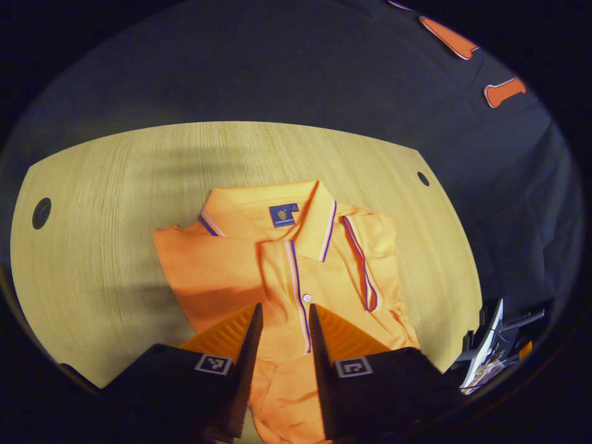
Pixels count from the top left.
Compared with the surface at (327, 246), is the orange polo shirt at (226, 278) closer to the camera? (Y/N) Y
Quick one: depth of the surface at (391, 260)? 266 mm
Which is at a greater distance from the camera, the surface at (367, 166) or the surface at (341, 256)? The surface at (367, 166)
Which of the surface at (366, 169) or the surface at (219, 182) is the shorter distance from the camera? The surface at (219, 182)
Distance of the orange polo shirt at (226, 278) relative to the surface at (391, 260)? 230 mm
